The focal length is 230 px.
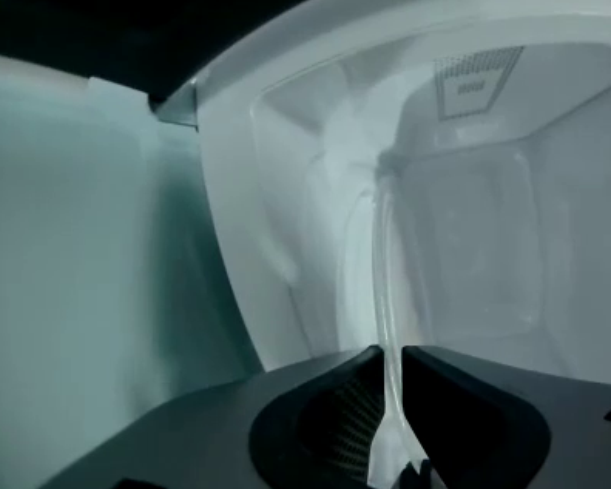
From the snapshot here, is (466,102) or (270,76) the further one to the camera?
(466,102)

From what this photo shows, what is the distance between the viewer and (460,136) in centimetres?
20.0

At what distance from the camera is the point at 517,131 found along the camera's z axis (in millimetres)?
163

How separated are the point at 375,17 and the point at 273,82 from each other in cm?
3.6

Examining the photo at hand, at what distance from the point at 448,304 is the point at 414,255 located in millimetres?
88

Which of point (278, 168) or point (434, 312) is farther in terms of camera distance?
point (434, 312)

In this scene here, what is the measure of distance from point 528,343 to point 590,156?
25.4cm

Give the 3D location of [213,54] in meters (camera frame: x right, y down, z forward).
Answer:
(-0.034, -0.058, 0.064)

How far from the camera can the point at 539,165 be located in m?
0.160

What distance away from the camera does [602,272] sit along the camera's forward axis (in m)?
0.092

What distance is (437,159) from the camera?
0.799ft

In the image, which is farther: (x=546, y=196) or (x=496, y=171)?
(x=496, y=171)

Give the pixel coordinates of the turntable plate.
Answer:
(381, 287)

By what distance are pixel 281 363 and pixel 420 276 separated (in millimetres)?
247

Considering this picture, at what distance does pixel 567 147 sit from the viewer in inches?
4.35

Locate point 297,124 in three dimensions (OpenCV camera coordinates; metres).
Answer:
(-0.006, -0.049, 0.093)

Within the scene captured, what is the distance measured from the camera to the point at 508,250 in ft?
0.709

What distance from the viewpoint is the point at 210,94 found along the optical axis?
0.081 meters
